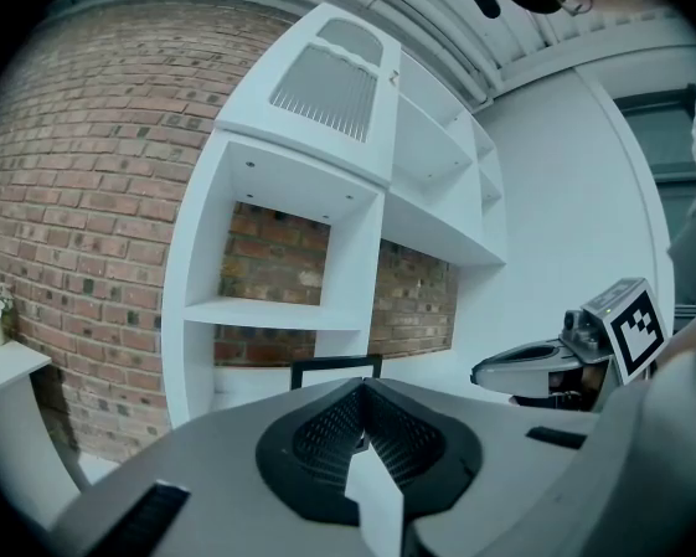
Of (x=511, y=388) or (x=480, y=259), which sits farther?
(x=480, y=259)

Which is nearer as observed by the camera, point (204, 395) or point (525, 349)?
point (525, 349)

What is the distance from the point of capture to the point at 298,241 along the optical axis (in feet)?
1.865

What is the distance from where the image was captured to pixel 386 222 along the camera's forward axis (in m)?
0.488

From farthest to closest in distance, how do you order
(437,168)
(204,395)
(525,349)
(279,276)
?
(437,168) → (279,276) → (204,395) → (525,349)

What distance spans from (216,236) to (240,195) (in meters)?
0.136

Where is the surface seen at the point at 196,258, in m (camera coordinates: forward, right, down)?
(0.217, -0.202, -0.027)

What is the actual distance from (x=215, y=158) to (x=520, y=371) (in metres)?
0.420

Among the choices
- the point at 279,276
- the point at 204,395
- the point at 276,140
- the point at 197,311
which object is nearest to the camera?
the point at 197,311

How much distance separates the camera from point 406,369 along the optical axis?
25.91 inches

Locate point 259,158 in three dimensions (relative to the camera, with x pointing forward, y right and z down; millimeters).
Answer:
(251, -138, -185)

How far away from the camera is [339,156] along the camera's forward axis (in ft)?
0.882

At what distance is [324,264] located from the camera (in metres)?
0.609

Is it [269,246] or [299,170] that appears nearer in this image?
[299,170]

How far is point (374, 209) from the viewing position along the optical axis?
0.327 m

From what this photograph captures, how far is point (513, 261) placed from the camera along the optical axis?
0.636 m

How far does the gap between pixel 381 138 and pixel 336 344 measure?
41.3 centimetres

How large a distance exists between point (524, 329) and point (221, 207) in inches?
40.15

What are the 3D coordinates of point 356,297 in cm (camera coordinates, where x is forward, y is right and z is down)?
(33.2, 1.5, 3.3)

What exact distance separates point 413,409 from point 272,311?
271 millimetres

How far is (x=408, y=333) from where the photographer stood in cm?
79.4

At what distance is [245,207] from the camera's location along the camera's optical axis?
1.610 feet

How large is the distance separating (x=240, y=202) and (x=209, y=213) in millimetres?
302
